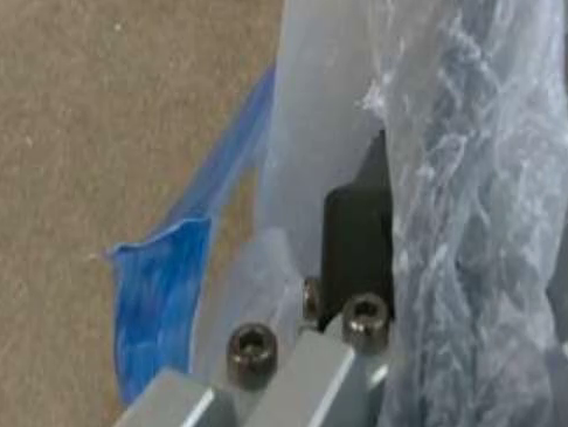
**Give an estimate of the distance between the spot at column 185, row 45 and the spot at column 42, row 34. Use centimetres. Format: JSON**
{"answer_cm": 10.3}

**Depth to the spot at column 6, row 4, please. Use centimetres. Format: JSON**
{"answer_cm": 44.4}

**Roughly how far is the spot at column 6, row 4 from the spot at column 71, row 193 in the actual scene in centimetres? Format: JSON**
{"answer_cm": 12.3}

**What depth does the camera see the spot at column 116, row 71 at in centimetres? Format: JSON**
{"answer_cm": 44.1}

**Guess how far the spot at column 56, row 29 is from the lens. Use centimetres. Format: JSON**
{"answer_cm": 44.3}

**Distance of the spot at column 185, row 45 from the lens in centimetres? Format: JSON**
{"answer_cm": 44.9}

